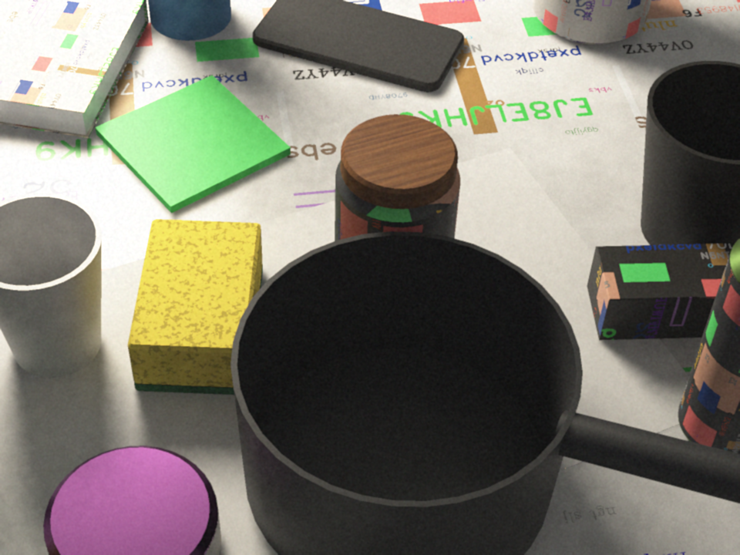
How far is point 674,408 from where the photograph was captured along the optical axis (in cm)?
74.0

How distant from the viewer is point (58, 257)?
0.746 metres

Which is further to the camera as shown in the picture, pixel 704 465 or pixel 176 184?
pixel 176 184

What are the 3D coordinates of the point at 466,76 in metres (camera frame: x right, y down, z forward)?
(0.069, -0.142, 0.933)

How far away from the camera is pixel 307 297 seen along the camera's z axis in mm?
701

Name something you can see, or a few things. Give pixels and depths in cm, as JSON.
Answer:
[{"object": "cup", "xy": [684, 175], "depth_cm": 75.5}, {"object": "sponge", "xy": [193, 304], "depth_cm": 72.9}]

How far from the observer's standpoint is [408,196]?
68.8 cm

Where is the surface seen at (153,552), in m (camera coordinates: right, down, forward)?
(-0.103, 0.131, 0.629)

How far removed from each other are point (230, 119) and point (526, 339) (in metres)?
0.293

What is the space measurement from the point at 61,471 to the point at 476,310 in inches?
9.40

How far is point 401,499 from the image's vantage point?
690 millimetres

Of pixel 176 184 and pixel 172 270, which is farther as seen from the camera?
pixel 176 184

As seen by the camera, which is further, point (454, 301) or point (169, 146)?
point (169, 146)

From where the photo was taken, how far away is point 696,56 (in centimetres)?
95.6

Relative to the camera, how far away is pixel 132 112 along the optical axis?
2.913 ft

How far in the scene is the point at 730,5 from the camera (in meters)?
1.000

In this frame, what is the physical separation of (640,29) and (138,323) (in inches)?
17.99

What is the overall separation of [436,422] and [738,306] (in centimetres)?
17.9
